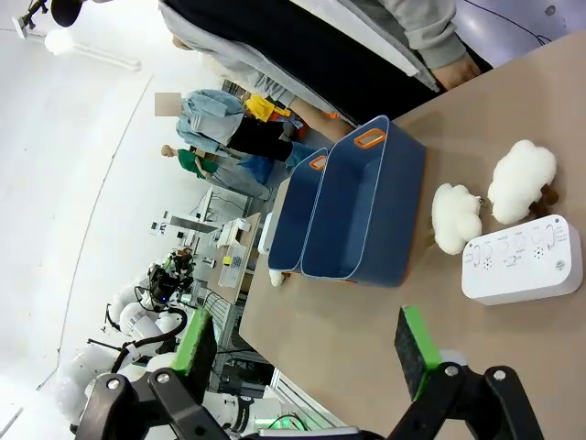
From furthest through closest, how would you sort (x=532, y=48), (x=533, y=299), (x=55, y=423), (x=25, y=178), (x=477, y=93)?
(x=25, y=178)
(x=55, y=423)
(x=532, y=48)
(x=477, y=93)
(x=533, y=299)

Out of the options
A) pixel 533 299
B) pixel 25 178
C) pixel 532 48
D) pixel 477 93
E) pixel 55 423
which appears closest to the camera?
pixel 533 299

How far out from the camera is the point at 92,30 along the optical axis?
3408 mm

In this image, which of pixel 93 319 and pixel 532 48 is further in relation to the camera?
pixel 93 319

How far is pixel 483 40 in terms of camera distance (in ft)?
4.98

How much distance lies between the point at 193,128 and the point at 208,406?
7.525 feet

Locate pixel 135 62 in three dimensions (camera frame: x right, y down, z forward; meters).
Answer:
(-2.337, -2.422, 4.134)

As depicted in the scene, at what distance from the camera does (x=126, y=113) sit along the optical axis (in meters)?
4.21

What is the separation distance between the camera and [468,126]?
1.494ft

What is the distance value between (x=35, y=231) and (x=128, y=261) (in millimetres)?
1464

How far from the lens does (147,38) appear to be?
365.7cm

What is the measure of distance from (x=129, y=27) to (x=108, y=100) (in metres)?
1.15

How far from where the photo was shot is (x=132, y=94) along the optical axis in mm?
4240

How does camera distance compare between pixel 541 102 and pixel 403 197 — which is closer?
pixel 541 102

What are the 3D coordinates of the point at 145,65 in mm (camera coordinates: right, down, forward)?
(-2209, -2389, 4209)

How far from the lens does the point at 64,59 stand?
3.70 m

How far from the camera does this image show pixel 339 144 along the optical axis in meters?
0.65

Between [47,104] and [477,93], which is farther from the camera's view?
[47,104]

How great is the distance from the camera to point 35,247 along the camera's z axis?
3586mm

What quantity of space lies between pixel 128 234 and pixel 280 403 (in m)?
3.96

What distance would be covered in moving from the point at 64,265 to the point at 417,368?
16.071 feet

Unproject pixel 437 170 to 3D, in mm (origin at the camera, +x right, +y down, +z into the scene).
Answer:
(231, -89, 497)

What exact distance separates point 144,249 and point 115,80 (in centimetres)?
256.0
